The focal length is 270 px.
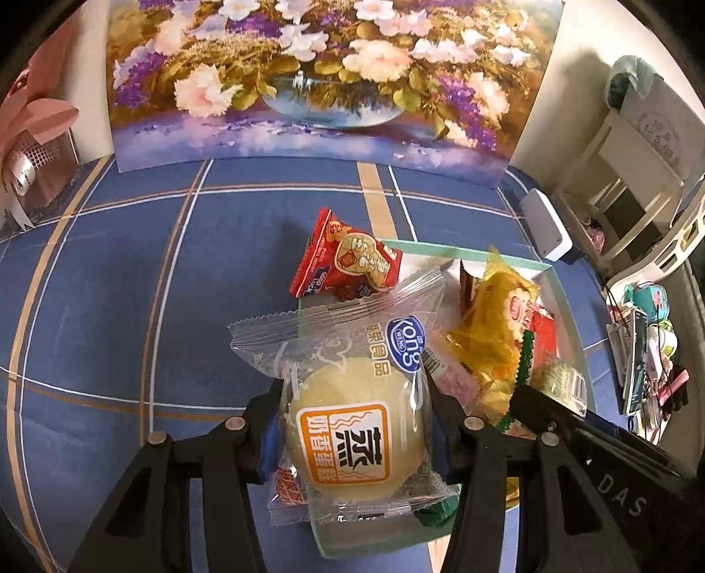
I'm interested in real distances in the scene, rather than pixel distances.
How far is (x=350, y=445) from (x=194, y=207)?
275 millimetres

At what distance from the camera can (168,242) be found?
0.706ft

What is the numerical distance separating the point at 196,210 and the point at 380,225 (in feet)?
0.644

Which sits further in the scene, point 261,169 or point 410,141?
point 410,141

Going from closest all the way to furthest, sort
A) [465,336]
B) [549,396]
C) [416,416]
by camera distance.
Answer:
[416,416], [549,396], [465,336]

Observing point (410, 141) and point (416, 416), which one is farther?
point (410, 141)

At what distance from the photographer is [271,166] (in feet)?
0.953

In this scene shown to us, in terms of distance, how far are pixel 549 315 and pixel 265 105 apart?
0.415 meters

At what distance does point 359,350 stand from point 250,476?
0.057m

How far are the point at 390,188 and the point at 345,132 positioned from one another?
9.4cm

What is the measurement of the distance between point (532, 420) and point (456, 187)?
33.7cm

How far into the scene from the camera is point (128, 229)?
0.695 ft

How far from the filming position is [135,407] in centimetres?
14.5

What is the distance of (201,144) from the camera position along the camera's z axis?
26.2 centimetres

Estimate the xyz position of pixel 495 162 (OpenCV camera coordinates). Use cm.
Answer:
(22.4, -21.7, 33.5)

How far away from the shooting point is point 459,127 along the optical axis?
0.291 metres

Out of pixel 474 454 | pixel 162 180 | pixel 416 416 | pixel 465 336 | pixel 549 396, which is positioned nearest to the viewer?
pixel 474 454

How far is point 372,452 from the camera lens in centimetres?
8.0

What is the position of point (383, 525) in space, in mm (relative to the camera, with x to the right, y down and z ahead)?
(22, 154, 139)

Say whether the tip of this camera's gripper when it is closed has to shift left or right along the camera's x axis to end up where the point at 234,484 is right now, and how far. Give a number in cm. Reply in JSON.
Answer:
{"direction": "left", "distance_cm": 2.9}

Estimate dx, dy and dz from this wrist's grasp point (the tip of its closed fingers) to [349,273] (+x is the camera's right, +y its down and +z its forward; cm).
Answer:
(-0.1, -5.3, 4.6)

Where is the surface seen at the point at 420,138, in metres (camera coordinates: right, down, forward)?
(0.091, -0.219, 0.304)

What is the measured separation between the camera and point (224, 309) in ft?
0.650

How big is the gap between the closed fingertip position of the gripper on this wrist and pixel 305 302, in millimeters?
68

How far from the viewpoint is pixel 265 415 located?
0.082 meters

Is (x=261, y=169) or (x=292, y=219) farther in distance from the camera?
(x=261, y=169)

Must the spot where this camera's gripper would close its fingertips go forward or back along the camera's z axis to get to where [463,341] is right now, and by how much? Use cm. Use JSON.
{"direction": "forward", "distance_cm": 4.4}
